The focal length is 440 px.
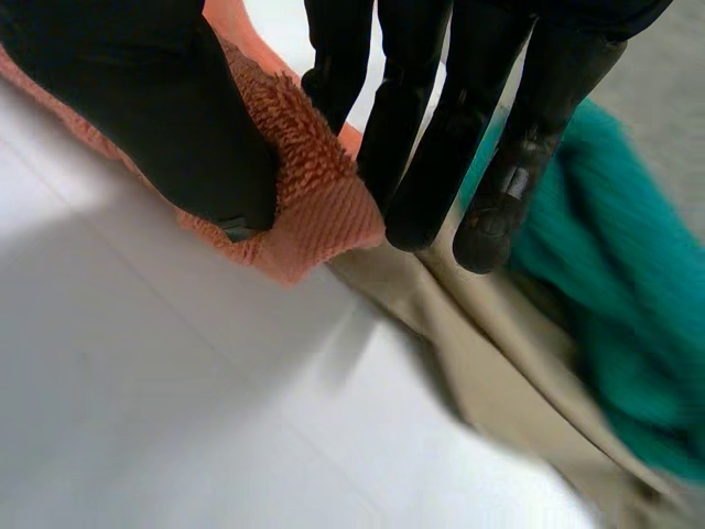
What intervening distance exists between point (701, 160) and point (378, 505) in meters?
0.588

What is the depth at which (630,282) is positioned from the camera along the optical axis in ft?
0.540

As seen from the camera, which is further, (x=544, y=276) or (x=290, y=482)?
(x=544, y=276)

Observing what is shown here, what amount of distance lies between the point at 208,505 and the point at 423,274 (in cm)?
11.9

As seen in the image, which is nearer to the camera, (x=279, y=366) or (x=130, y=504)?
(x=130, y=504)

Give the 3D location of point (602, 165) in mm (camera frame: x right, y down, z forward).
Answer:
(90, -34, 152)

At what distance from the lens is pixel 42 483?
0.099 m

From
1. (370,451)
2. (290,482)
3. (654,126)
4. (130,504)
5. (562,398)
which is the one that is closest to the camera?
(130,504)

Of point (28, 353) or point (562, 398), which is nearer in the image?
point (28, 353)

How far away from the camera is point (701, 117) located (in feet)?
1.632

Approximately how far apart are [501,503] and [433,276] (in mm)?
107

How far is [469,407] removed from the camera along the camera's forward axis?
192 mm

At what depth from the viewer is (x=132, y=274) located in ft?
0.452

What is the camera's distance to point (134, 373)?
0.405 ft

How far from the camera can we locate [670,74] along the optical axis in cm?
49.0

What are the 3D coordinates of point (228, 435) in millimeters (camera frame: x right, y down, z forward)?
(-37, 53, 132)

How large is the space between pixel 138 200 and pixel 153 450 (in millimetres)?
84

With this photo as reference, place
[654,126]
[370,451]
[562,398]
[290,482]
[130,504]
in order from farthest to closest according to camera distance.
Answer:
[654,126], [562,398], [370,451], [290,482], [130,504]

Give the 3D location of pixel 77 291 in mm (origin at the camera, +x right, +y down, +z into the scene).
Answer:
(-78, 9, 124)

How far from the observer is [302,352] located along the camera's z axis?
6.53 inches

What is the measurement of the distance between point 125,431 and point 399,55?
5.10 inches

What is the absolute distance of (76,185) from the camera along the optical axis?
140 mm

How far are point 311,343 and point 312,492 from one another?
53 mm
